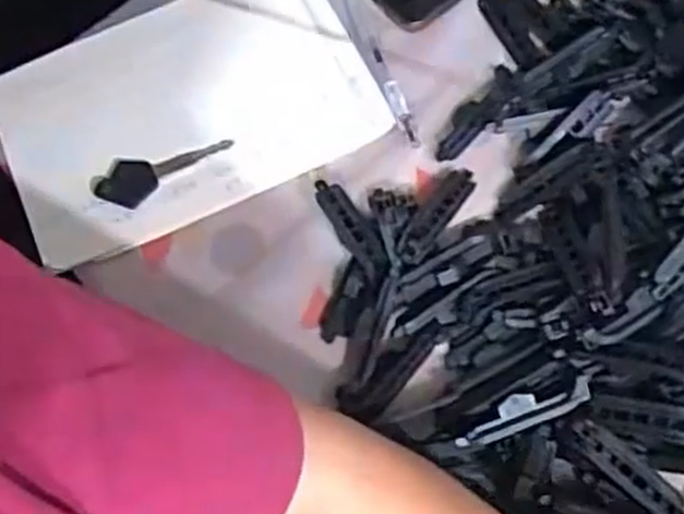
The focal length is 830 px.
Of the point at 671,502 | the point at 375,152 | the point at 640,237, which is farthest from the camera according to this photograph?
the point at 375,152

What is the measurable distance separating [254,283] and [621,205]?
0.696 ft

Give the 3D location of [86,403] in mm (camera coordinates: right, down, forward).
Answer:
(-81, 46, 270)

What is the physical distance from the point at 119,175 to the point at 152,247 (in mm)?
49

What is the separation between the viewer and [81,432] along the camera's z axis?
0.875ft

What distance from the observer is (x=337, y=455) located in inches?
13.18

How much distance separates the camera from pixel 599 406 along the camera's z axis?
435mm

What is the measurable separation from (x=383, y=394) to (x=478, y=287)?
78mm

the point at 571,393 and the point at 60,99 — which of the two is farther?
the point at 60,99

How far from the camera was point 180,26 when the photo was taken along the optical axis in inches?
21.28

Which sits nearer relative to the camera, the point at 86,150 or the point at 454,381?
the point at 454,381

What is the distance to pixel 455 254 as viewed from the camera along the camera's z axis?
1.546 ft

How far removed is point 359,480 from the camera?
335mm

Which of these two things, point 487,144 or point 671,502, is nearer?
point 671,502

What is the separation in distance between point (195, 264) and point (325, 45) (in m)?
0.159

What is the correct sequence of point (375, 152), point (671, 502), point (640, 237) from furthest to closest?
point (375, 152)
point (640, 237)
point (671, 502)

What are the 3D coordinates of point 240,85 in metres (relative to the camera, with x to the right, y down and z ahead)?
(-0.064, -0.108, 0.525)

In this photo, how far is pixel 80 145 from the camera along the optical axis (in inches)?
20.33

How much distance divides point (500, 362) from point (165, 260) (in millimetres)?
204

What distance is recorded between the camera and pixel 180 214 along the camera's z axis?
49.9 centimetres

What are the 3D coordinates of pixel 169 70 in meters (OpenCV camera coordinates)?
(-0.110, -0.120, 0.534)

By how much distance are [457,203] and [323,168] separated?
85 mm

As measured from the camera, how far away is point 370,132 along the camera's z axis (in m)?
0.506
